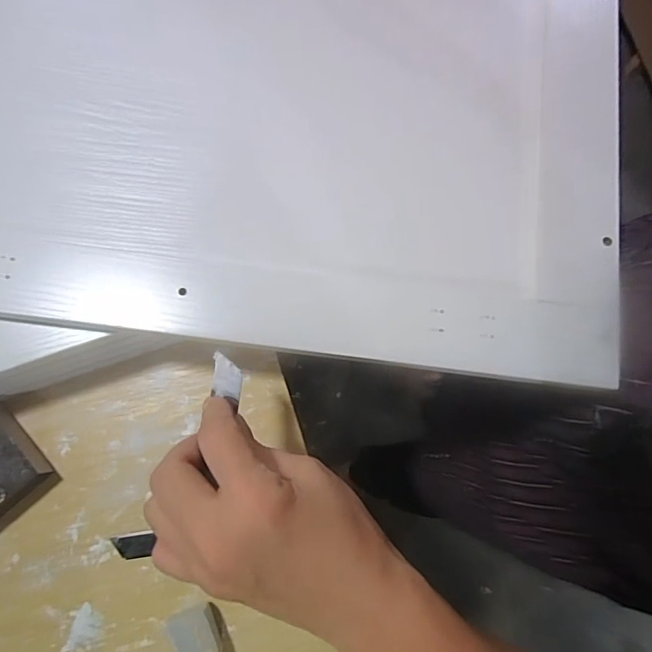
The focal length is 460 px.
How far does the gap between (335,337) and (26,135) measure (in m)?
0.244

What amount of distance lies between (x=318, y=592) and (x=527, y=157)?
306 millimetres

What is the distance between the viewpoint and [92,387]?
0.340 metres

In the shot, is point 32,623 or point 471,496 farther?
point 471,496

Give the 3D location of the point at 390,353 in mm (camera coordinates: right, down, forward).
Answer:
(39, 18, 288)

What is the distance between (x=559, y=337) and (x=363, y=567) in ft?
0.612

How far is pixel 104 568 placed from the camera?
31.2 cm

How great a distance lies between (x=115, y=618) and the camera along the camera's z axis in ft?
1.003

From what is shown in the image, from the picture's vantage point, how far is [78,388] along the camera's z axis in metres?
0.339

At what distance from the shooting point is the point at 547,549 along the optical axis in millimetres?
467

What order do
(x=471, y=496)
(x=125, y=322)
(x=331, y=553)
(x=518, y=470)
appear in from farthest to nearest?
(x=471, y=496) > (x=518, y=470) > (x=125, y=322) > (x=331, y=553)

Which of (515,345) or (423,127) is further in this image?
(423,127)

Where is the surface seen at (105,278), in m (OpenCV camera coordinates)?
(-0.138, -0.029, 0.280)

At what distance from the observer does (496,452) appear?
1.691 feet

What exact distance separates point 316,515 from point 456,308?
0.162 meters

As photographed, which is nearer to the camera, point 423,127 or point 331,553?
point 331,553

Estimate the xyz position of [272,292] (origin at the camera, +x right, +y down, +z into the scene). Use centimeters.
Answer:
(-3.4, -2.0, 28.8)

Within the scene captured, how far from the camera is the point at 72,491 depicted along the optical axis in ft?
1.052

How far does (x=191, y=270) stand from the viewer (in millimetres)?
286

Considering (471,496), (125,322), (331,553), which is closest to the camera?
(331,553)

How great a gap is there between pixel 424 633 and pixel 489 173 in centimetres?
28.2

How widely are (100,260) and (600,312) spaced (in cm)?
30.9

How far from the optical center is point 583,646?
1.203 metres
